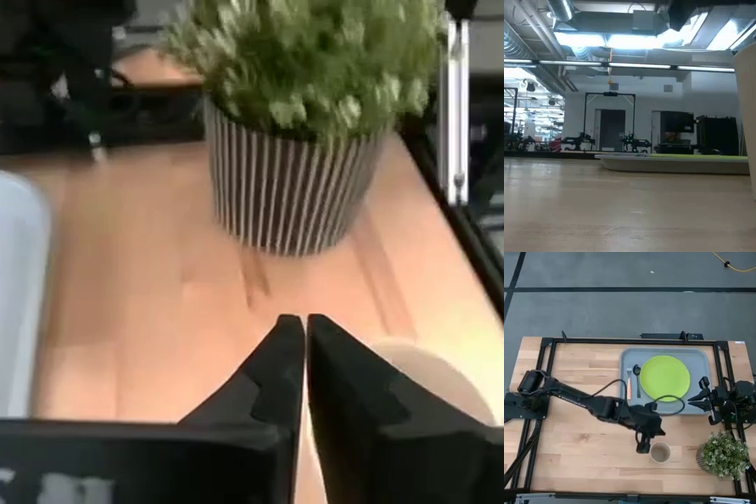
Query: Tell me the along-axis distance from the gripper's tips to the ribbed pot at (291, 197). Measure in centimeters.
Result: Roughly 20.4 centimeters
